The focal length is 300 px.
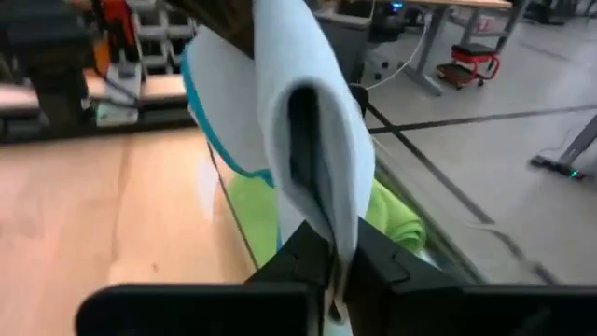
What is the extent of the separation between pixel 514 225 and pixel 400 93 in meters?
1.473

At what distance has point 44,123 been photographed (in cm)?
39.0

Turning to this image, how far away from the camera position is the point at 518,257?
1.432m

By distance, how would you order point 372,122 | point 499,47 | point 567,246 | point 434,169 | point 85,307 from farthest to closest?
point 499,47 → point 372,122 → point 434,169 → point 567,246 → point 85,307

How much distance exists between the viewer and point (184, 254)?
286 millimetres

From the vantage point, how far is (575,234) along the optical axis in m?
1.580

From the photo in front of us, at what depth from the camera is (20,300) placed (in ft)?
0.785

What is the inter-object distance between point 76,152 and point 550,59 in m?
5.081

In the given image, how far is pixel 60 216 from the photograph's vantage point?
0.997 ft

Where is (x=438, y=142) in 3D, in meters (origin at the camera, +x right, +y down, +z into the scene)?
(0.986, -0.196, 2.138)

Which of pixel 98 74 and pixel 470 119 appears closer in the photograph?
pixel 98 74

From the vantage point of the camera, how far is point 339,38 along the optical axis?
1742 mm

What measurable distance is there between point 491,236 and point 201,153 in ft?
5.250

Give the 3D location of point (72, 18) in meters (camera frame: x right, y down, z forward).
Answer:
(-0.250, -0.167, 0.329)

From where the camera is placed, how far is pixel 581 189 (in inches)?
74.25

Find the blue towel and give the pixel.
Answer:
[328,229]

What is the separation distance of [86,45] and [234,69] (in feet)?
0.983

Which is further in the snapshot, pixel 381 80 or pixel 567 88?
pixel 567 88
